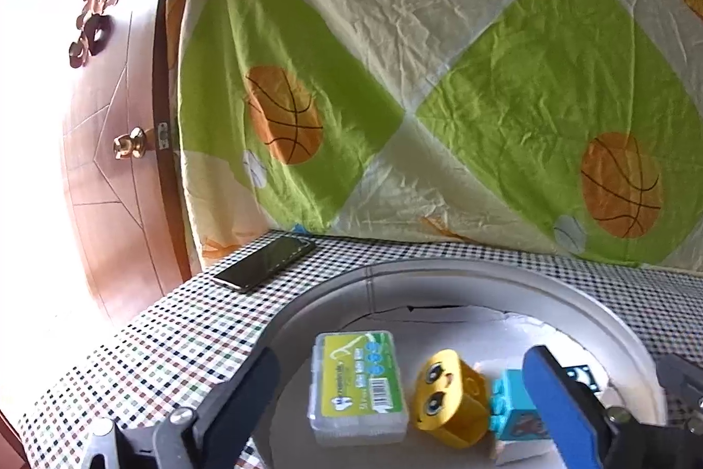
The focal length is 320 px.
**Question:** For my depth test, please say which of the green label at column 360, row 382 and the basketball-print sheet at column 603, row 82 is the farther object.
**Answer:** The basketball-print sheet.

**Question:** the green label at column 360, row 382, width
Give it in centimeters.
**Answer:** 4.4 cm.

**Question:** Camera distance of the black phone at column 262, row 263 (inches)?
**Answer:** 16.6 in.

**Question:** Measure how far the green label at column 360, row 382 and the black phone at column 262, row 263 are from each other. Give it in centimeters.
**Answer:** 31.3 cm.

